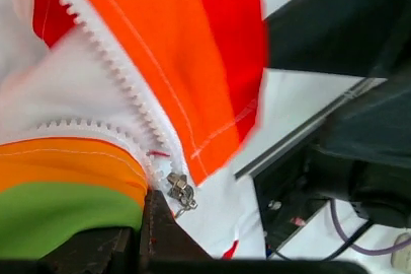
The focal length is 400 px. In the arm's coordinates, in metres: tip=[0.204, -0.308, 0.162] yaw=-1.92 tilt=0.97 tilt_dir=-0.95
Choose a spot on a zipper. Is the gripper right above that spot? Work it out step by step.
Zipper: at (106, 35)
Where the gripper would land: (11, 152)
Error right in the image ≈ -0.021 m, ignoring height (the point only appears right of the landing spot because of the viewpoint)
Error up in the image ≈ 0.055 m
Image right, in the arm's axes = (cos(yaw), sin(yaw)) = (cos(-1.92), sin(-1.92)) = (-0.342, -0.940)
Image up, in the arm's axes = (-sin(yaw), cos(yaw)) = (0.940, -0.342)
Move = error right · image right + error up · image up = -0.021 · (-0.342, -0.940) + 0.055 · (0.940, -0.342) = (0.059, 0.001) m
Goal = tip + move = (0.204, -0.308) + (0.059, 0.001) = (0.263, -0.307) m
Length of the move = √(0.059² + 0.001²) = 0.059 m
Lined up (within 0.02 m)? 0.059 ≥ 0.02, so no
